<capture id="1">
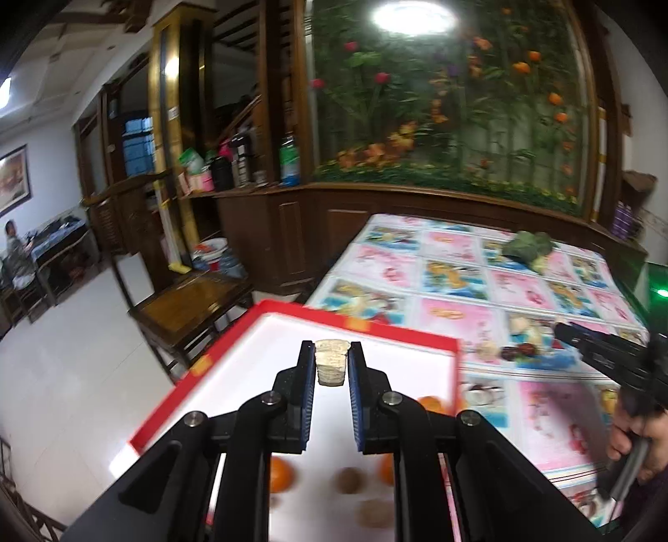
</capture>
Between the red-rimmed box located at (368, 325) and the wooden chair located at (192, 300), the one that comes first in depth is the red-rimmed box.
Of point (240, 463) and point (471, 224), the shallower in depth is point (240, 463).
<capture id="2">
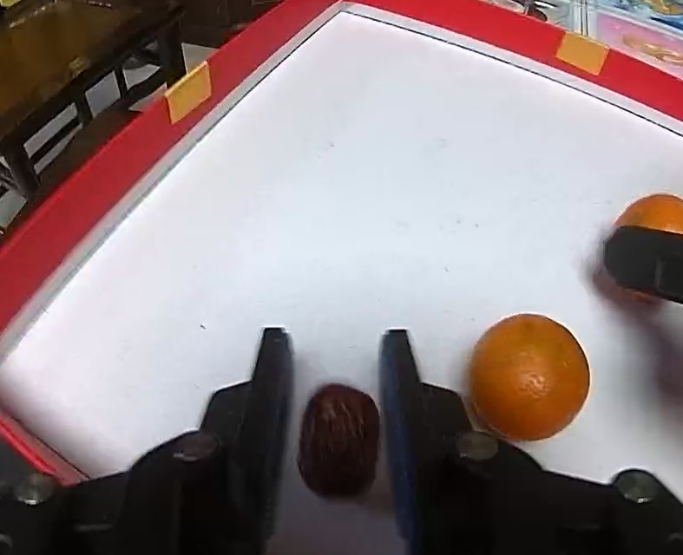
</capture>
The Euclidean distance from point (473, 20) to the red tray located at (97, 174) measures 195 mm.
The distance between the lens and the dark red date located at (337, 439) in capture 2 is 118 mm.
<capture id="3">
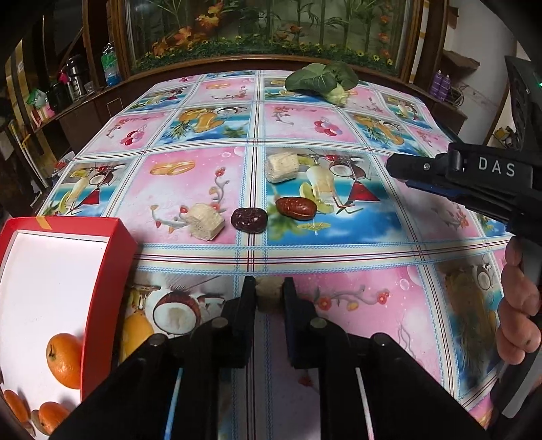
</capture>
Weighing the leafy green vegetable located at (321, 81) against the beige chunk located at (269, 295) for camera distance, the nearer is the beige chunk.
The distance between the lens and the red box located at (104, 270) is 91 mm.
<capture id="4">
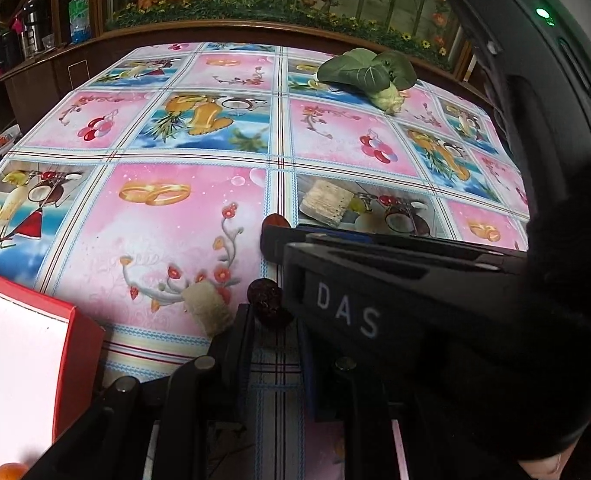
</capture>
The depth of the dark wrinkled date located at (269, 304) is 121 mm.
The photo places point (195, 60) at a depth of 335 mm.
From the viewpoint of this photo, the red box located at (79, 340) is 72 mm away.
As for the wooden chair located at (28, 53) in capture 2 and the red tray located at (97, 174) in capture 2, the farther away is the wooden chair.
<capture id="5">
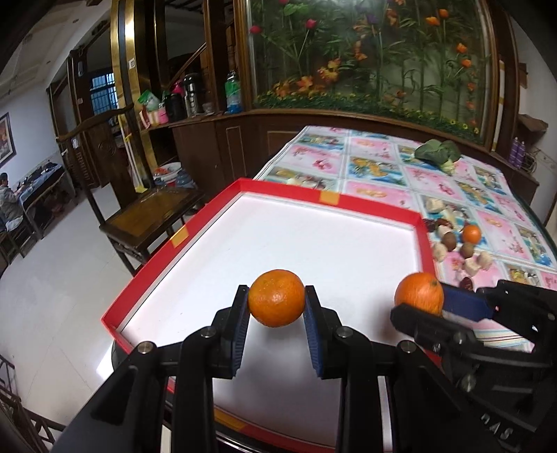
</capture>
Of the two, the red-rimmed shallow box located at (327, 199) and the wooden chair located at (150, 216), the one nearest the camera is the red-rimmed shallow box.
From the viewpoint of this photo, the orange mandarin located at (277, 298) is 104 mm away.
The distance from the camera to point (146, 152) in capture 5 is 1715 mm.
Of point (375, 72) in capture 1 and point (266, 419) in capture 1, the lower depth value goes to point (266, 419) in capture 1.
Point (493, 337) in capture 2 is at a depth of 127 mm.
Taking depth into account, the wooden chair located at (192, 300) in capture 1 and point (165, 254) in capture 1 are 264 mm apart.
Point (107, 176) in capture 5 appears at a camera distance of 763 mm.
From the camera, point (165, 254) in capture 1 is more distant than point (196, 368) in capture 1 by 694 mm.
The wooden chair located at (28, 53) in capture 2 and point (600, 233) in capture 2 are 916 mm apart.
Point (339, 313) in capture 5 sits 169 mm from the camera.
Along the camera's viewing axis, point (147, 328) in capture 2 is 156 mm out.
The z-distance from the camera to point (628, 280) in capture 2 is 145 mm.
